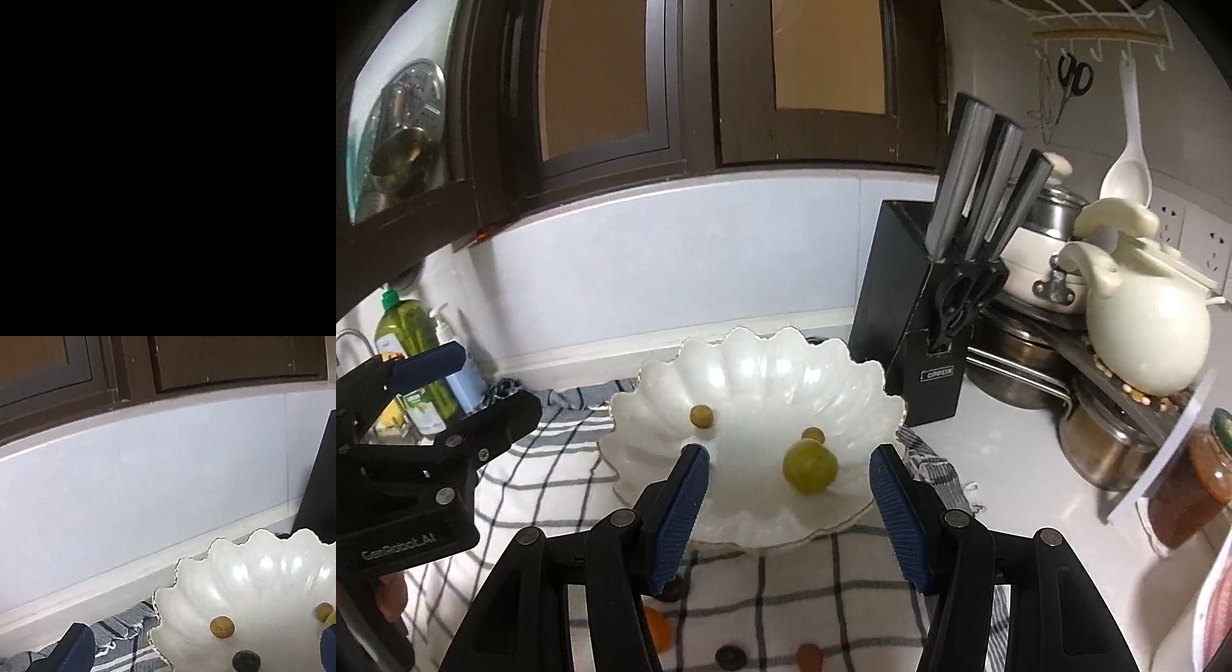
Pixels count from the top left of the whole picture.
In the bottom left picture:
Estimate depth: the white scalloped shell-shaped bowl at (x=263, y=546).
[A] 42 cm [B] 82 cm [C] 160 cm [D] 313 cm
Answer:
[A] 42 cm
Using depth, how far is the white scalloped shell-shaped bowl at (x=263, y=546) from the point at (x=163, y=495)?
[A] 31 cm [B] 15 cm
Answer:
[B] 15 cm
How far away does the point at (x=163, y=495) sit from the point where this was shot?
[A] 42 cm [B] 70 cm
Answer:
[A] 42 cm
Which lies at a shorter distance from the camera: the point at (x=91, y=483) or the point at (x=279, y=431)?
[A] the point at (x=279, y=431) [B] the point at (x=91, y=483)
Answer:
[B] the point at (x=91, y=483)
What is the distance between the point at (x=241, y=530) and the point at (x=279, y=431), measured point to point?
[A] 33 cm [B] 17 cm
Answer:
[B] 17 cm
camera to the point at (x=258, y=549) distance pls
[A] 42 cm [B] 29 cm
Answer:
[A] 42 cm
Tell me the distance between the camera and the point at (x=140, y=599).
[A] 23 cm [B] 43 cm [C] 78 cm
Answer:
[B] 43 cm
